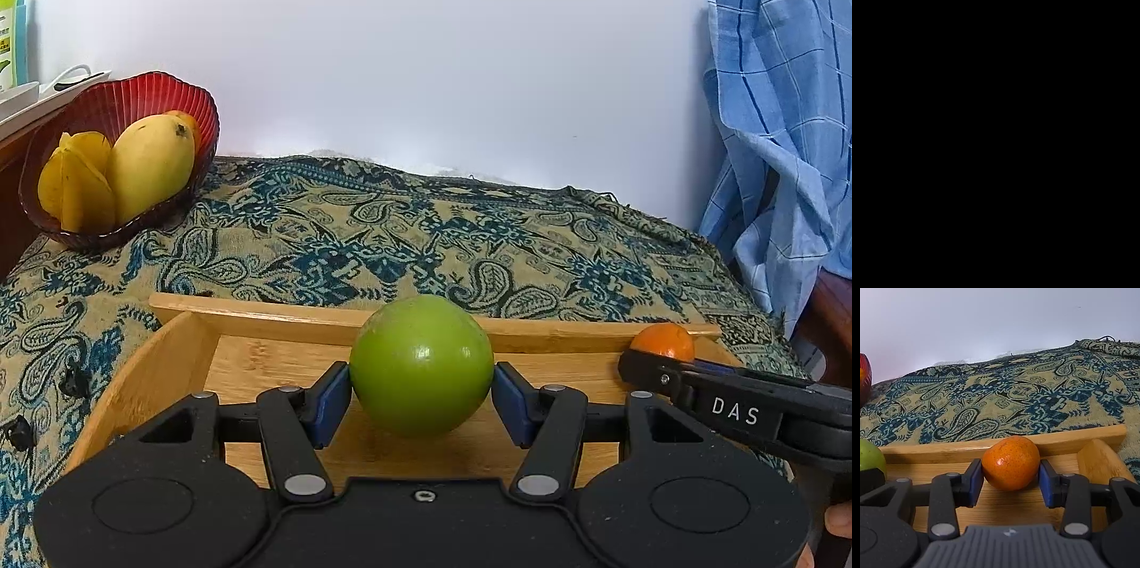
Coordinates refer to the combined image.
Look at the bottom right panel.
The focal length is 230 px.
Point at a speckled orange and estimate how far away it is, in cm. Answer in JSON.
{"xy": [1010, 462], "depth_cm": 12.8}
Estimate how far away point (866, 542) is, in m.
0.044
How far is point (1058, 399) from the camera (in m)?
0.275
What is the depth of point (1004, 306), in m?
0.475
